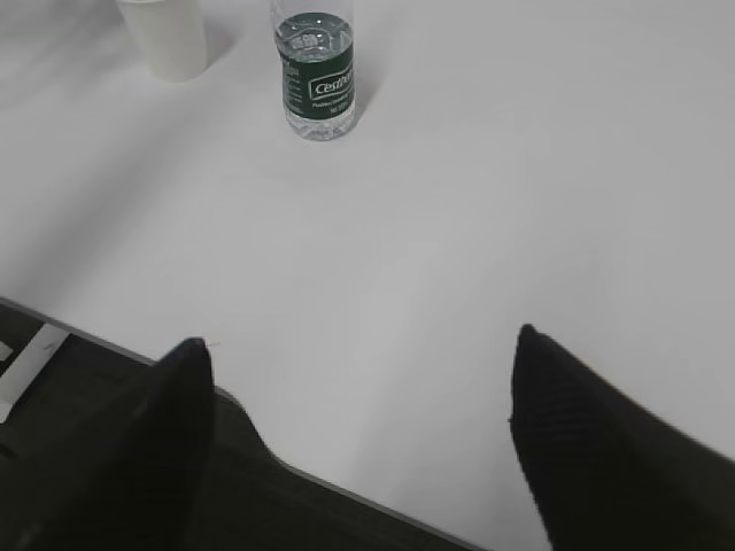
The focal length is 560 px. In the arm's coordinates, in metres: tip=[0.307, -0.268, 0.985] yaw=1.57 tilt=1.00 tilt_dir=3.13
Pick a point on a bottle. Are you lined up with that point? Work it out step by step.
Bottle: pixel (315, 37)
Going straight down, the gripper lands at: (352, 520)
Gap right in the image ~ -0.025 m
Gap up in the image ~ 0.298 m
Image right, in the arm's axes = (cos(yaw), sin(yaw)) = (cos(1.57), sin(1.57)) = (0.001, 1.000)
Image up, in the arm's axes = (-sin(yaw), cos(yaw)) = (-1.000, 0.001)
Move = gap right * image right + gap up * image up = -0.025 * (0.001, 1.000) + 0.298 * (-1.000, 0.001) = (-0.298, -0.025) m
Goal = tip + move = (0.307, -0.268) + (-0.298, -0.025) = (0.009, -0.293) m
Length of the move = sqrt((-0.298)**2 + (-0.025)**2) = 0.299 m
Lined up (within 0.02 m)? 0.299 >= 0.02, so no
